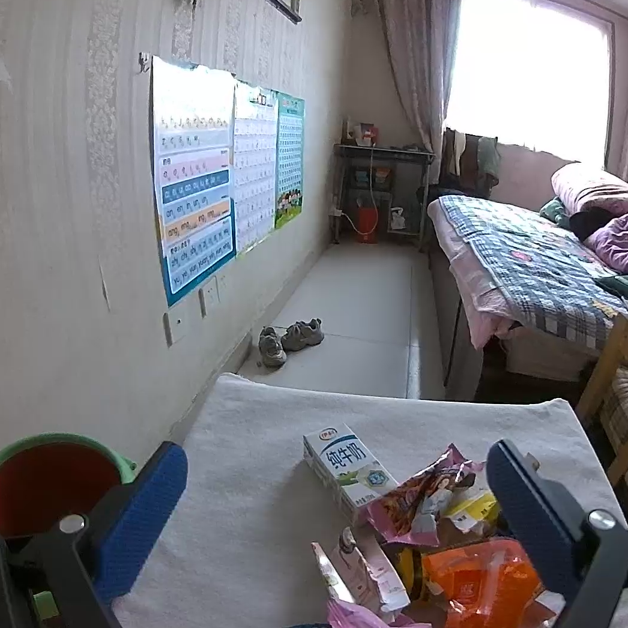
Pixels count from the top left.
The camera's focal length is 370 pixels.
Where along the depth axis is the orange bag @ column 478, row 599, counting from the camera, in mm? 200 millimetres.
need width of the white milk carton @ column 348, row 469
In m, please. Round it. 0.06 metres.
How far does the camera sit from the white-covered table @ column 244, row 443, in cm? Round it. 42 centimetres.
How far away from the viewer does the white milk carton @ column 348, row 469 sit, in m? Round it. 0.35 metres.
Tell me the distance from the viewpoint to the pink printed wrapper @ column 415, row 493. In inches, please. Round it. 13 inches.
